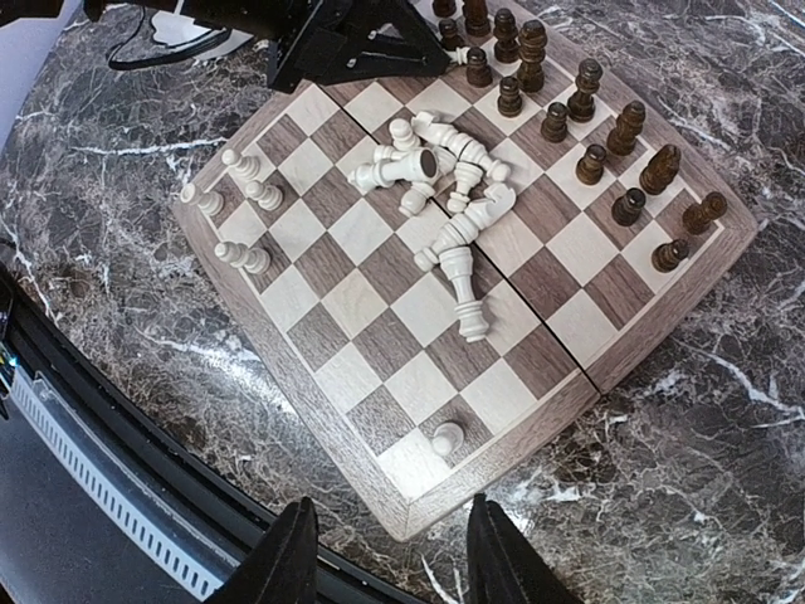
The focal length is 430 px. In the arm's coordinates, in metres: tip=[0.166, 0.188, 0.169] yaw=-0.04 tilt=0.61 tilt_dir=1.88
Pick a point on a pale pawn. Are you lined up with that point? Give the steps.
Pale pawn: at (210, 201)
Going straight down, the gripper lands at: (452, 430)
Error right in the image: about -0.157 m
Error up in the image: about 0.143 m
Image right, in the arm's axes = (cos(yaw), sin(yaw)) = (cos(-0.04), sin(-0.04)) = (0.999, -0.040)
Image up, in the arm's axes = (-sin(yaw), cos(yaw)) = (0.040, 0.999)
Move = error right * image right + error up * image up = -0.157 * (0.999, -0.040) + 0.143 * (0.040, 0.999) = (-0.151, 0.149) m
Target = tip + move = (0.166, 0.188) + (-0.151, 0.149) = (0.015, 0.337) m
Length of the move = sqrt((-0.151)^2 + 0.149^2) = 0.212 m
Lined up (within 0.02 m)? 0.212 >= 0.02, so no
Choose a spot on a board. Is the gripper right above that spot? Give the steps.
Board: at (354, 330)
Going straight down, the gripper lands at: (452, 430)
Error right in the image: about -0.056 m
Error up in the image: about 0.055 m
Image right, in the arm's axes = (cos(yaw), sin(yaw)) = (cos(-0.04), sin(-0.04)) = (0.999, -0.040)
Image up, in the arm's axes = (-sin(yaw), cos(yaw)) = (0.040, 0.999)
Move = error right * image right + error up * image up = -0.056 * (0.999, -0.040) + 0.055 * (0.040, 0.999) = (-0.054, 0.057) m
Target = tip + move = (0.166, 0.188) + (-0.054, 0.057) = (0.112, 0.245) m
Length of the move = sqrt((-0.054)^2 + 0.057^2) = 0.079 m
Lined up (within 0.02 m)? 0.079 >= 0.02, so no
